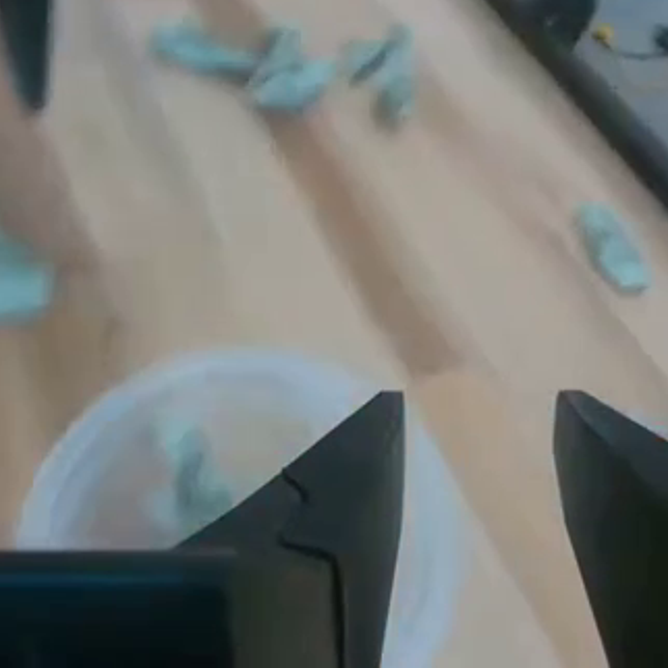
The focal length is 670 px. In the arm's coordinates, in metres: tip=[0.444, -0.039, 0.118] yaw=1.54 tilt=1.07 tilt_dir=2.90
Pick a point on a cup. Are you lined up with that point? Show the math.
Cup: at (216, 467)
Going straight down, the gripper lands at: (300, 611)
Gap right in the image ≈ -0.033 m
Gap up in the image ≈ 0.042 m
Image right, in the arm's axes = (cos(yaw), sin(yaw)) = (cos(1.54), sin(1.54)) = (0.031, 1.000)
Image up, in the arm's axes = (-sin(yaw), cos(yaw)) = (-1.000, 0.031)
Move = gap right × image right + gap up × image up = -0.033 × (0.031, 1.000) + 0.042 × (-1.000, 0.031) = (-0.043, -0.032) m
Goal = tip + move = (0.444, -0.039) + (-0.043, -0.032) = (0.401, -0.071) m
Length of the move = √((-0.043)² + (-0.032)²) = 0.054 m
Lined up (within 0.02 m)? 0.054 ≥ 0.02, so no
